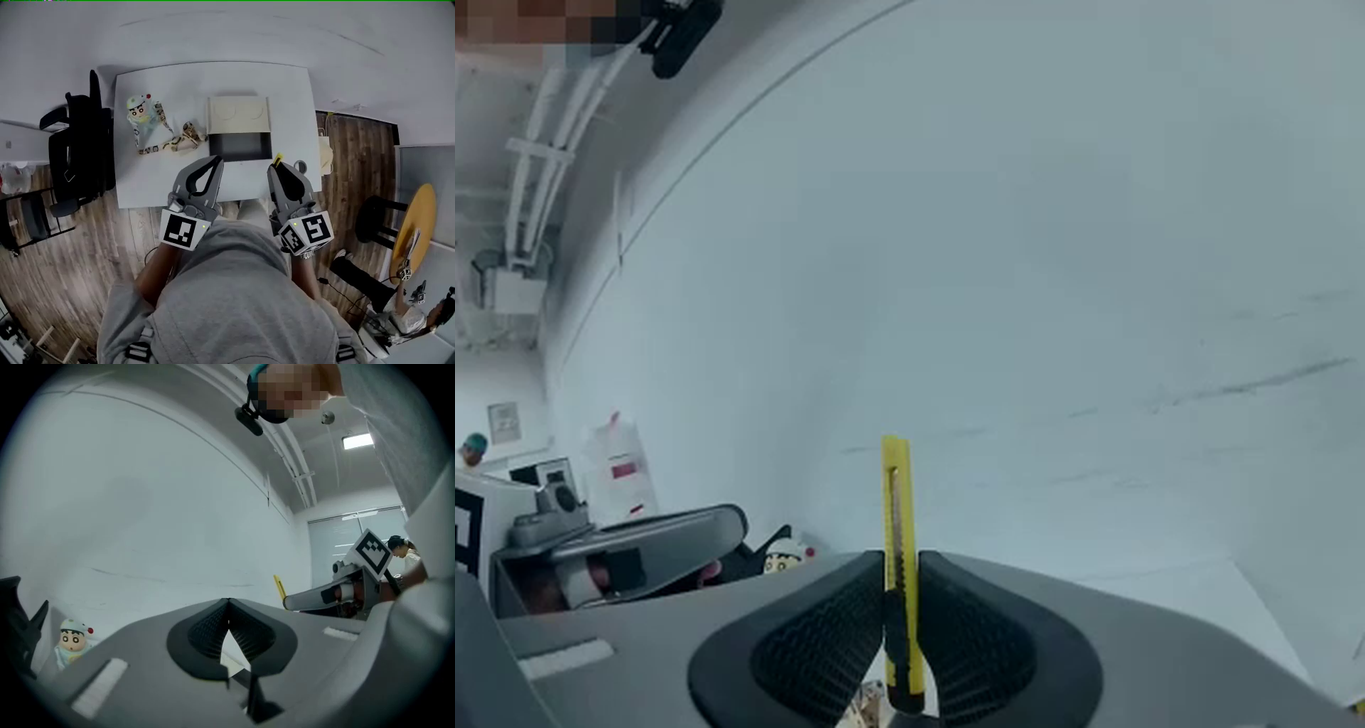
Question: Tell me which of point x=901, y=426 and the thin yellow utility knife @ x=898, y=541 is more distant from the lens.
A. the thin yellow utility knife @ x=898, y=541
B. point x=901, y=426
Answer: B

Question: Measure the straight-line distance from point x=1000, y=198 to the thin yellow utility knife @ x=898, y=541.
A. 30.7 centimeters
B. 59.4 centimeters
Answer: B

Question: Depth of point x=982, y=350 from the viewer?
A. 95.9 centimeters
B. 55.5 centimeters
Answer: B

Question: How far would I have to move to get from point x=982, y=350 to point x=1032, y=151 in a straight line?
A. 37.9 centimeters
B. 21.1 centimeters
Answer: A

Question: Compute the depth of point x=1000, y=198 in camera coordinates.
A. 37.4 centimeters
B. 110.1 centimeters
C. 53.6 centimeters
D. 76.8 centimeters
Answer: C

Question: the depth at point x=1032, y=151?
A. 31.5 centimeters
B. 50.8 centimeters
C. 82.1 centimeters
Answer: B

